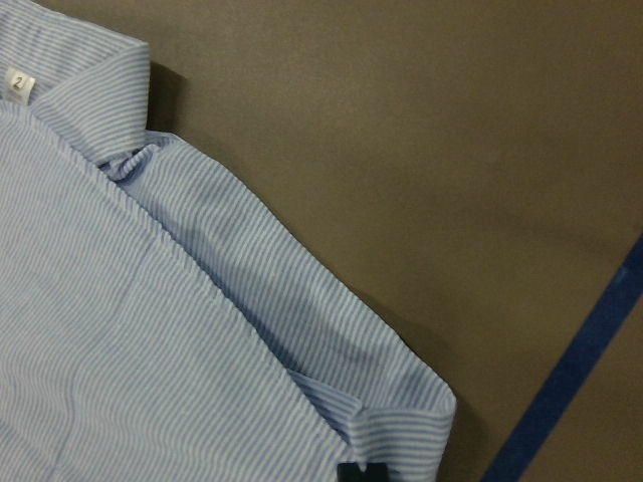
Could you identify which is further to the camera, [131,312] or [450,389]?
[131,312]

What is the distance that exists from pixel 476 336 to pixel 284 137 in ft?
0.376

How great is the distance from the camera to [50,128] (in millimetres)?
232

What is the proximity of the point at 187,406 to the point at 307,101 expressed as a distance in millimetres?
138

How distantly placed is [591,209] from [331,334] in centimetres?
10.7

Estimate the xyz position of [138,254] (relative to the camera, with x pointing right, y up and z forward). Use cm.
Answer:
(-8.2, -0.7, 20.8)

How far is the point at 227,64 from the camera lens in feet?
0.711

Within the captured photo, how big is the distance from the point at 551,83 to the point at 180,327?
17.6 cm

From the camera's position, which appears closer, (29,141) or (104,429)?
(104,429)

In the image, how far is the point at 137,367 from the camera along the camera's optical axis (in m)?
0.203

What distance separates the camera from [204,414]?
0.614 ft

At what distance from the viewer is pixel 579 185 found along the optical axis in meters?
0.166

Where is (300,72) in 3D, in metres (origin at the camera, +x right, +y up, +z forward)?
(-0.010, 0.073, 0.204)

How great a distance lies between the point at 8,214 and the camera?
0.236 metres

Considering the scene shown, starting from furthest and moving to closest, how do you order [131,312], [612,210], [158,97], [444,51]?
[158,97] > [131,312] > [444,51] > [612,210]

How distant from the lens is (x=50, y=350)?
22.3 centimetres

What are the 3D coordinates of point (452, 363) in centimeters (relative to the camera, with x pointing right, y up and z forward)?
(4.9, -4.7, 17.6)

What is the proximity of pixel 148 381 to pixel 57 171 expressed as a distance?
0.367ft

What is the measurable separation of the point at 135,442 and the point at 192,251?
0.283 feet

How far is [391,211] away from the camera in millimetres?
187

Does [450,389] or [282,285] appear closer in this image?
[450,389]

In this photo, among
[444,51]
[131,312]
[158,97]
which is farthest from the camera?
[158,97]

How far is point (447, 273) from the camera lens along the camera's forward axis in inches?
7.04
